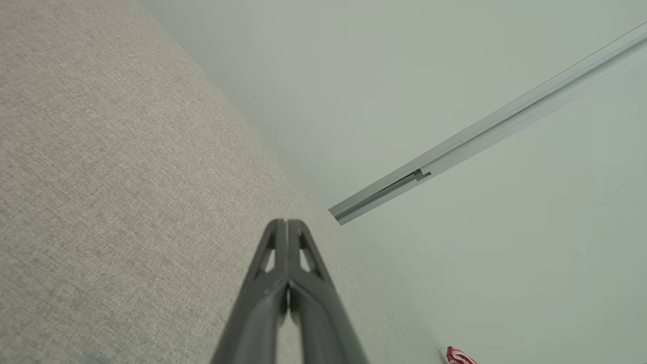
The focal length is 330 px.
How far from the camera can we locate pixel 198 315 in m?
0.191

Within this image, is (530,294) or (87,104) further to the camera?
(530,294)

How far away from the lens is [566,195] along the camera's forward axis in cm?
76.1

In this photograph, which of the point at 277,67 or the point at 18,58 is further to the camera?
the point at 277,67

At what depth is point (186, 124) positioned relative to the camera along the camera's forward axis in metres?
0.282

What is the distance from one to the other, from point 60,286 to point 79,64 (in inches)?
6.38

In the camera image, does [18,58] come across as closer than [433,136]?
Yes

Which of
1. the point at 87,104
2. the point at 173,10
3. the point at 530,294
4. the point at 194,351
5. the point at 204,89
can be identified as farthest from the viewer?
the point at 530,294

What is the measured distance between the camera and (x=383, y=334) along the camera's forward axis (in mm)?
386

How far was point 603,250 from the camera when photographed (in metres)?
0.819

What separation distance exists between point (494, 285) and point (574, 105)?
477 millimetres

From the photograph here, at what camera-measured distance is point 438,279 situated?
0.899m

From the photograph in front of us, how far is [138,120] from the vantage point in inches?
9.26

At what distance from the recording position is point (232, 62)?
2.071 feet

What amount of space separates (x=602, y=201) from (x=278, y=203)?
77.9 cm

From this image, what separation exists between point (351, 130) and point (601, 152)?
20.12 inches

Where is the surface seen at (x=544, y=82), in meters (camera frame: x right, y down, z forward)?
(0.407, -0.185, 0.639)

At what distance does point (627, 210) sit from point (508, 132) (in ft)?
1.141

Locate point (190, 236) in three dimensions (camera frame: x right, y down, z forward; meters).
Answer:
(-0.091, 0.037, 0.216)

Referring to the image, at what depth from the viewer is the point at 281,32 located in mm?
604

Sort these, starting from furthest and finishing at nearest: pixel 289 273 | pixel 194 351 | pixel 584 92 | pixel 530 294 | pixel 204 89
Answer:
pixel 530 294, pixel 584 92, pixel 204 89, pixel 194 351, pixel 289 273

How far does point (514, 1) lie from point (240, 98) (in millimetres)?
518

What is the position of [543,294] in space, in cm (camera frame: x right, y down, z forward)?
(56.9, 29.3, 89.3)
